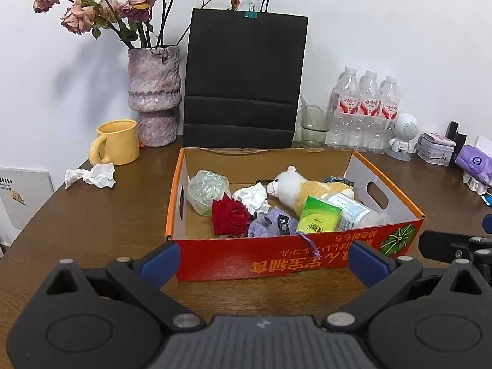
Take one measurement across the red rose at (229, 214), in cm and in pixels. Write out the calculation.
True size: about 5.0 cm
Edge pixels: (211, 213), (249, 217)
Apparent size = sqrt((249 - 211)^2 + (217 - 213)^2) = 38 px
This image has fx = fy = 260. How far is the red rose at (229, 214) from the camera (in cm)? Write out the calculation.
Depth = focal length * true size / apparent size = 260 * 5.0 / 38 = 34.2 cm
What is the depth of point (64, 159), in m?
0.712
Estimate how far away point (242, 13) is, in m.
0.486
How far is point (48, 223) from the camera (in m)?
0.320
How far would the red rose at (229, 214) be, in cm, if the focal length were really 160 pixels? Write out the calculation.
Depth = focal length * true size / apparent size = 160 * 5.0 / 38 = 21.1 cm
